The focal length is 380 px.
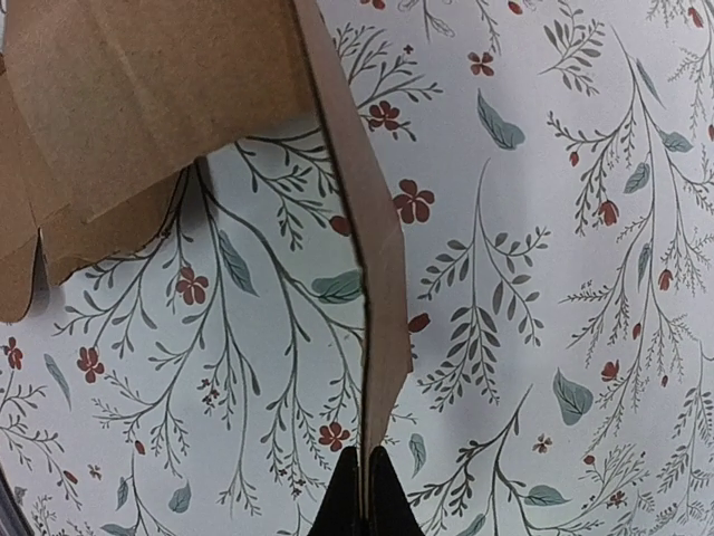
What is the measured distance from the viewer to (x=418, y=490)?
0.523 ft

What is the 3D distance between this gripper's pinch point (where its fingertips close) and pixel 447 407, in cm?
7.3

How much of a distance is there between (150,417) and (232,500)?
5.8 centimetres

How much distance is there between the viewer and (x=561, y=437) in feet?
0.521

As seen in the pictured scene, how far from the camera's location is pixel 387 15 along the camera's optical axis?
138 mm

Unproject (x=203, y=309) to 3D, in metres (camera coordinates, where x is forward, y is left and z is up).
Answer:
(0.148, 0.064, -0.018)

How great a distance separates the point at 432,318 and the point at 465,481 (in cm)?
8.7

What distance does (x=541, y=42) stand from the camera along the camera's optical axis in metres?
0.140

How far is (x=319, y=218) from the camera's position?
0.146 metres

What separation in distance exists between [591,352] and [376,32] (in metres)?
0.173

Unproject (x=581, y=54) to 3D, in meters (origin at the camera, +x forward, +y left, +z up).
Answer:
(0.140, -0.106, 0.101)

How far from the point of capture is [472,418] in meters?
0.156

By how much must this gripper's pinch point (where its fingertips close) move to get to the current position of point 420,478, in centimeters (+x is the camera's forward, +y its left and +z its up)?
(6.6, -2.8, -4.7)

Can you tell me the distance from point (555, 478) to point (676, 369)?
0.307 ft

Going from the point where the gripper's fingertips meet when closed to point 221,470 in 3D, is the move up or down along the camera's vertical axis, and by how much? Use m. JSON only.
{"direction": "down", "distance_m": 0.045}

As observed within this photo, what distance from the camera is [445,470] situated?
15.9 cm

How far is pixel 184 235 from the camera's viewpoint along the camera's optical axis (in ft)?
0.476

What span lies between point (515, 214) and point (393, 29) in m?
0.093

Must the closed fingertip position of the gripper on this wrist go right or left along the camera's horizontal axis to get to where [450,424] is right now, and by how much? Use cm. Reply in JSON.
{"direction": "right", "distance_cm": 3.9}

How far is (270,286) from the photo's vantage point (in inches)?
5.83

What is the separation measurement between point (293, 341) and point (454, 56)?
0.447ft

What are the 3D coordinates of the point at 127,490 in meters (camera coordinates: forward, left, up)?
(0.157, 0.127, -0.124)
